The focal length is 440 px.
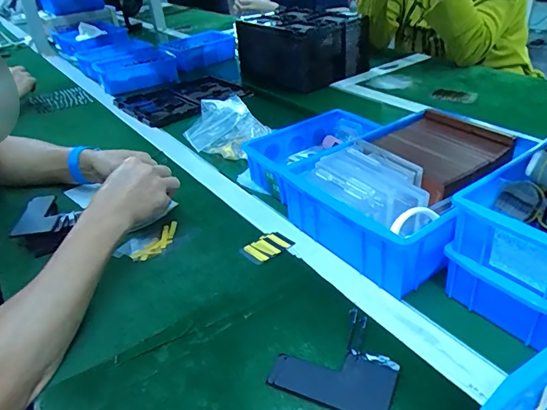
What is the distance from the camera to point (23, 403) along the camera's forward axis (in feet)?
1.25

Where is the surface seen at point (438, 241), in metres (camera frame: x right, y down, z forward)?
(0.168, 0.037, 0.445)

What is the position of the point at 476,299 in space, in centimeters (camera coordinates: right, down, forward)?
(19.8, 9.2, 42.6)

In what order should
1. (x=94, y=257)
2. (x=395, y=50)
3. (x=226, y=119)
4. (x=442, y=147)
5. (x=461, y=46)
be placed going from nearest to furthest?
(x=94, y=257), (x=442, y=147), (x=226, y=119), (x=461, y=46), (x=395, y=50)

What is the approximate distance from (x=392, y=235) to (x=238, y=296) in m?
0.18

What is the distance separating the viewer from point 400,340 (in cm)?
41.6

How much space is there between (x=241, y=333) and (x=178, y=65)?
1.01 m

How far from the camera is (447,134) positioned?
626 millimetres

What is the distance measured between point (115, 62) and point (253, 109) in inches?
19.29

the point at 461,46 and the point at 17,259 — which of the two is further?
the point at 461,46

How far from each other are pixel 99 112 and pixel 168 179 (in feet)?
2.06

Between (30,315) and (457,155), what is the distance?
0.55m

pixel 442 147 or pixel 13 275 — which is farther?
pixel 442 147

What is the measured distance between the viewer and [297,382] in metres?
0.38

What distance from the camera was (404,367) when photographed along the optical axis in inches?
15.21

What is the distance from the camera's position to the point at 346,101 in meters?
1.11

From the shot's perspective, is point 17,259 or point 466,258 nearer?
point 466,258

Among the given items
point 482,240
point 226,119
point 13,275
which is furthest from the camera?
point 226,119

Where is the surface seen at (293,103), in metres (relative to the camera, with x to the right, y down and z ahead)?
(0.049, -0.252, 1.083)

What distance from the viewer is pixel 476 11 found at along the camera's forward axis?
1034mm

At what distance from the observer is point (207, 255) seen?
0.55 metres

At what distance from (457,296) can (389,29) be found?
3.334ft

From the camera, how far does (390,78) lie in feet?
3.53
